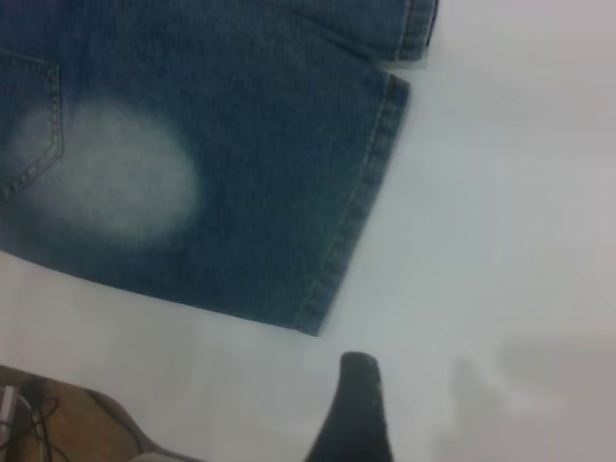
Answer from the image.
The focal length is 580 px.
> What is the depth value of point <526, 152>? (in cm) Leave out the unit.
39.1
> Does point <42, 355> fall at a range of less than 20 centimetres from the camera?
No.
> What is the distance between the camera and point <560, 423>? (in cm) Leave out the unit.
35.9
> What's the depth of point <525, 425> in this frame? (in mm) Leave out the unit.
363
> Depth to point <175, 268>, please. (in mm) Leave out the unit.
434
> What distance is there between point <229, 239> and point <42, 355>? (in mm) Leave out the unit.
169
